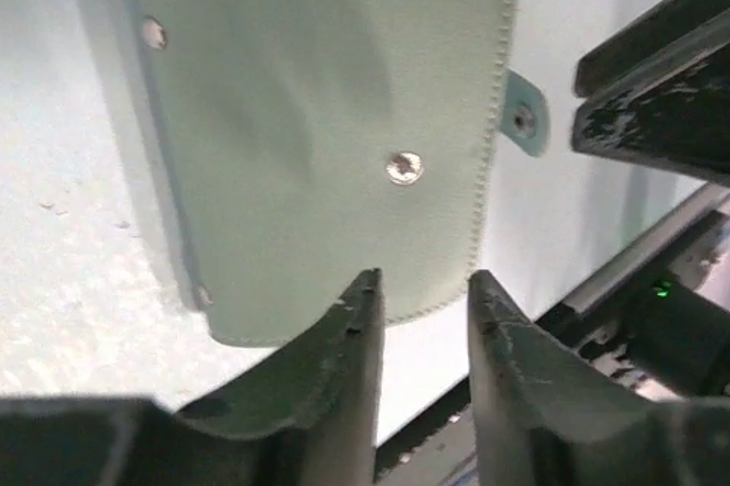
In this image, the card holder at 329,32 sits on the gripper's left.
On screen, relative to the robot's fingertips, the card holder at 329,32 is higher.
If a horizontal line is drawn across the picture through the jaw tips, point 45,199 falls above it.
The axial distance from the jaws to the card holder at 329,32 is 3.9 cm.
